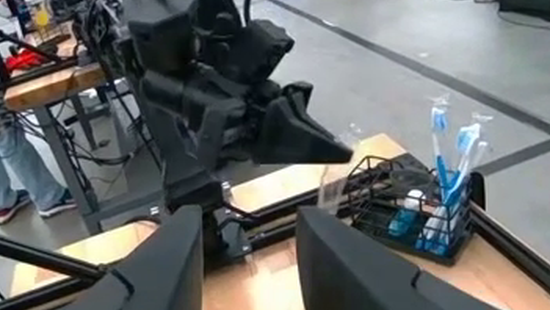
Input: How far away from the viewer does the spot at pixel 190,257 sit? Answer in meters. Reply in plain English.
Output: The z-distance from the camera to the spot at pixel 190,257 is 0.08m.
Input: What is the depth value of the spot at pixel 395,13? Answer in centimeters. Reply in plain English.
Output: Measured from the camera, the spot at pixel 395,13 is 400cm away.
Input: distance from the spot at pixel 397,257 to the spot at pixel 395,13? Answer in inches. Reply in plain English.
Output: Going straight from the spot at pixel 397,257 to the spot at pixel 395,13 covers 164in.
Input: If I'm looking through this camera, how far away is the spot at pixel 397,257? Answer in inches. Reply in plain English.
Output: The spot at pixel 397,257 sits 3in from the camera.
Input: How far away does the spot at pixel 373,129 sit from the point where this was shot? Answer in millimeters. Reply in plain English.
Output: The estimated depth of the spot at pixel 373,129 from the camera is 2671mm.
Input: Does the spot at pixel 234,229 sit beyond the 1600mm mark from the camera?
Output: No
